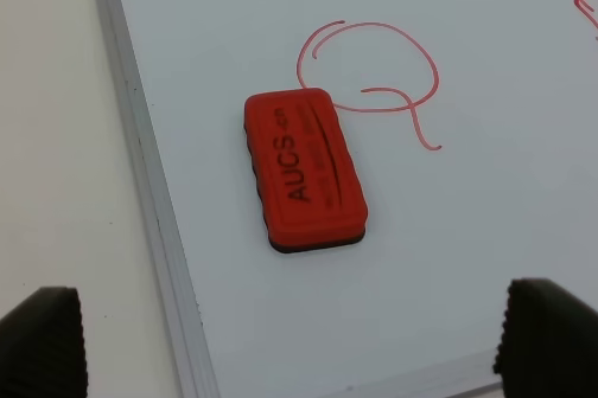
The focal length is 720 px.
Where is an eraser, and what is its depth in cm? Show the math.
Location: (304, 168)
Endpoints: (256, 179), (350, 158)
Size in pixels = √((350 − 256)² + (179 − 158)²) = 96 px
Real size ≈ 5.9 cm
Distance = focal length × real size / size in pixels = 720 × 5.9 / 96 = 44.2 cm
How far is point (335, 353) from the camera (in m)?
0.379
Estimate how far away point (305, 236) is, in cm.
40.7
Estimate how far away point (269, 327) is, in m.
0.388
